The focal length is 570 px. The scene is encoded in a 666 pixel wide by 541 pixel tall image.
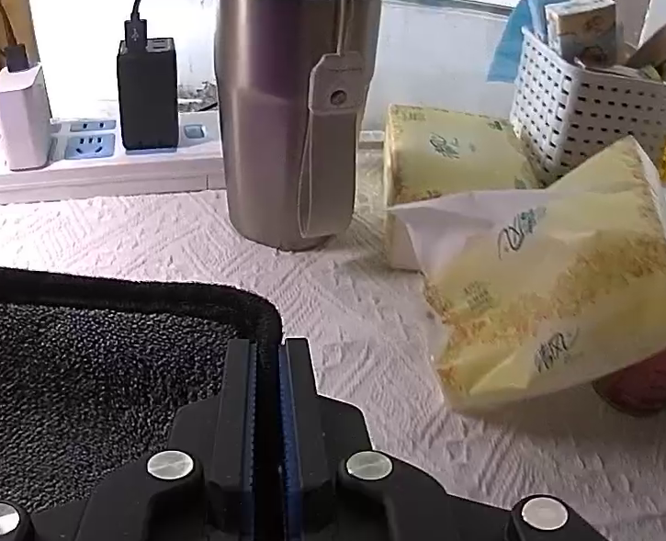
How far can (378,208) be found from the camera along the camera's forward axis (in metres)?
0.372

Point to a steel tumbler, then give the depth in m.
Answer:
(293, 100), 0.262 m

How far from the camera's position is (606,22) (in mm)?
302

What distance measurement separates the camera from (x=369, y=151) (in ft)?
1.402

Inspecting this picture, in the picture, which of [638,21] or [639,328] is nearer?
[639,328]

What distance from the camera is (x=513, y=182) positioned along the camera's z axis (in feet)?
1.032

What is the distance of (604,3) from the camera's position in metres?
0.298

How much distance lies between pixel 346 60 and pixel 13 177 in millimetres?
226

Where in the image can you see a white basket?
(592, 105)

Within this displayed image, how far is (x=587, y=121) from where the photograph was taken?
1.051ft

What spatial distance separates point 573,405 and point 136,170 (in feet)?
0.954

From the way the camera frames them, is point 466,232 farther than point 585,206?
Yes

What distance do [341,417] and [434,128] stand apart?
0.947 ft

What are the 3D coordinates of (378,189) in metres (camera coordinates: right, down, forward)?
(0.032, -0.056, 0.391)

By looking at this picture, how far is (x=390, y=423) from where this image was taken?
243mm

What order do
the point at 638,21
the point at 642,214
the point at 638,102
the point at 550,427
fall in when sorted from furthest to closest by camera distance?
the point at 638,21
the point at 638,102
the point at 550,427
the point at 642,214

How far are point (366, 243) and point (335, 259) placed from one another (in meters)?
0.024

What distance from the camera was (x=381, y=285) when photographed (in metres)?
0.314

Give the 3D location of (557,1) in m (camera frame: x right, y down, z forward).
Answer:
(0.150, -0.167, 0.316)
